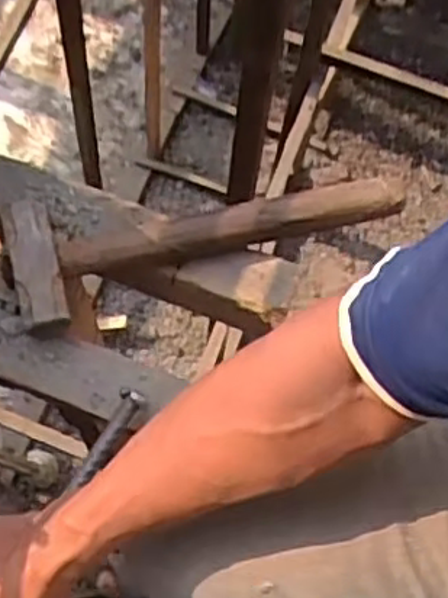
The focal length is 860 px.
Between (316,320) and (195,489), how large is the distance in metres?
0.119

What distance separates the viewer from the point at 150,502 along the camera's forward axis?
0.485m

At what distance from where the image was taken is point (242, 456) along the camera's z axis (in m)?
0.466

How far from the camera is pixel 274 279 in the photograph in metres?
0.680

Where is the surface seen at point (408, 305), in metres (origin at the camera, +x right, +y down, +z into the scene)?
(0.081, 0.003, 0.389)

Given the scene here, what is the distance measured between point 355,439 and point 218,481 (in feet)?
0.260

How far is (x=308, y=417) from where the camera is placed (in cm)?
45.4

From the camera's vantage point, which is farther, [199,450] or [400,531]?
[400,531]

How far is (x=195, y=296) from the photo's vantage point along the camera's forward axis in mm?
699

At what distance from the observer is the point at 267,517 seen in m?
0.548

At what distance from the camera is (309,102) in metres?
2.120

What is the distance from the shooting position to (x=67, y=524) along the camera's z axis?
1.661ft

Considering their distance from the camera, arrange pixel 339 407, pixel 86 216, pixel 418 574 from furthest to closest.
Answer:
pixel 86 216
pixel 418 574
pixel 339 407

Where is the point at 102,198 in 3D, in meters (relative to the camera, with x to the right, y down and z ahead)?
(-0.098, -0.081, 0.696)

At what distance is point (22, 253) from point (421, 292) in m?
0.348

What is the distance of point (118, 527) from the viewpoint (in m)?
0.493

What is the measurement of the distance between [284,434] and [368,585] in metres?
0.134

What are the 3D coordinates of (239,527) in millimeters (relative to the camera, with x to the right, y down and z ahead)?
(10, 148, 552)

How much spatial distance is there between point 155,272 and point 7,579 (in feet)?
0.862

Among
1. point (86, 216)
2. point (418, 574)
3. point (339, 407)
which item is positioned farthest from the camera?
point (86, 216)

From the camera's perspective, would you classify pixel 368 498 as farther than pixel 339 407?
Yes

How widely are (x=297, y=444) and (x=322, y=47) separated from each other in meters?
1.825
